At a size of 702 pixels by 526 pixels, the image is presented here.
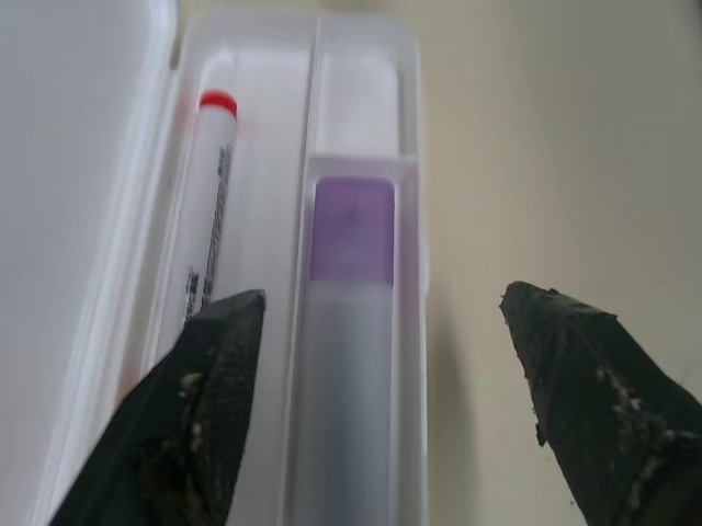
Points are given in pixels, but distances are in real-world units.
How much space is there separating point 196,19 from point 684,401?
200mm

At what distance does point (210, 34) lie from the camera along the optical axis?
6.84 inches

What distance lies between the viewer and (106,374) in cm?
12.6

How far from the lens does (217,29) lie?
17.5cm

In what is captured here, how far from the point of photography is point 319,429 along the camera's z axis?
13.0 cm

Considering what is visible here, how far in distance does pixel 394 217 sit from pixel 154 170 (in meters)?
0.085

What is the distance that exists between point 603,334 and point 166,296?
122 mm

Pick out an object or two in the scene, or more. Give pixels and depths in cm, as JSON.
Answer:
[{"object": "lilac marker", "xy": [348, 330], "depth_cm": 14.0}, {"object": "red marker", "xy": [207, 209], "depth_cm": 14.9}]

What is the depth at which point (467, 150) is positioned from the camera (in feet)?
0.535

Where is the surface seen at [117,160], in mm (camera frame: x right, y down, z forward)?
(-76, -34, 140)

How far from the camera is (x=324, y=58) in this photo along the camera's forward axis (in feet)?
0.567

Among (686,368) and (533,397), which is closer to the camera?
(533,397)

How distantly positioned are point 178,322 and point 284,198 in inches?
2.16

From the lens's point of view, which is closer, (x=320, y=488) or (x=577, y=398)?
(x=577, y=398)

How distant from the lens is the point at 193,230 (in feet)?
0.477

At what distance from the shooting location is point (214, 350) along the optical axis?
72 mm

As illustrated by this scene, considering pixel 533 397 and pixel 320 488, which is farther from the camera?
pixel 320 488

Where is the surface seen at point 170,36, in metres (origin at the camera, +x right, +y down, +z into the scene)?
(-0.066, -0.084, 0.157)
